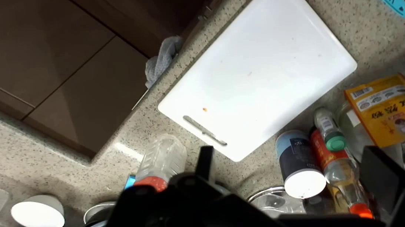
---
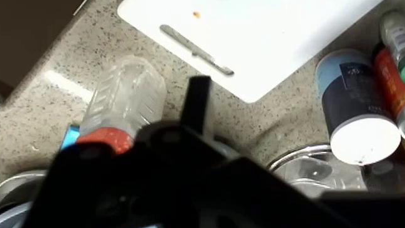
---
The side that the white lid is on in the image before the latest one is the right.
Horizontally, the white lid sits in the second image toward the right.
